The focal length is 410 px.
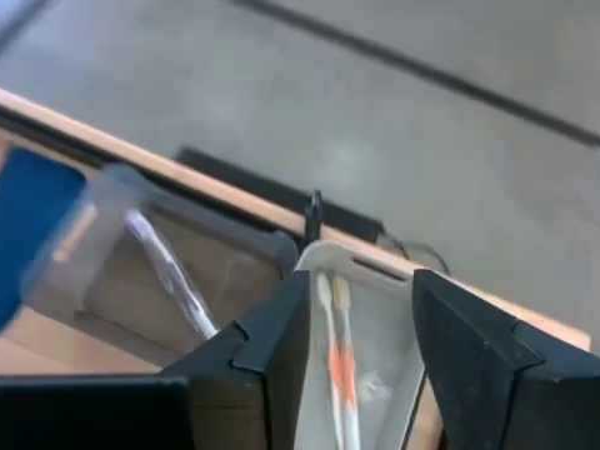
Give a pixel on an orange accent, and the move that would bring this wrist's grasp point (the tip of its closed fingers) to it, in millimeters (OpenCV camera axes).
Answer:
[336,364], offset (17, 116, 281)

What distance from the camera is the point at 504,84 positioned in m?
1.607

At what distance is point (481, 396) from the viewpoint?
0.069 m

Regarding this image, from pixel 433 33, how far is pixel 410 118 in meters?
0.462

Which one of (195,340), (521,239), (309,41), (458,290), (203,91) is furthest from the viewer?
(309,41)

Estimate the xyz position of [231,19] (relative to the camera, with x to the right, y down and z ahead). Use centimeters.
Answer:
(-26.8, -81.8, 162.7)

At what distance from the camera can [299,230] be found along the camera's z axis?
0.429 metres

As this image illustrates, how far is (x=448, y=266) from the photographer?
1326 mm

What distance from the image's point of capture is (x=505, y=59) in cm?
165.5

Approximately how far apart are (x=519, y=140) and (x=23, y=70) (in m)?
1.841

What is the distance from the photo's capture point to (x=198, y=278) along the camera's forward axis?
0.420 meters

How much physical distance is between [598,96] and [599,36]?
1.160 feet

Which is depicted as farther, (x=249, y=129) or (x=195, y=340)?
(x=249, y=129)

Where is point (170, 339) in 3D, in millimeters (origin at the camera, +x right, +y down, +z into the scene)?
(-123, 110, 401)

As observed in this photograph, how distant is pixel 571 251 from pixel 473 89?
733 millimetres

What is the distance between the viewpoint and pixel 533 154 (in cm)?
149.9

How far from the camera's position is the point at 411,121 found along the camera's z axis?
4.972ft

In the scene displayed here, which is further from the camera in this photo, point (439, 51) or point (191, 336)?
point (439, 51)
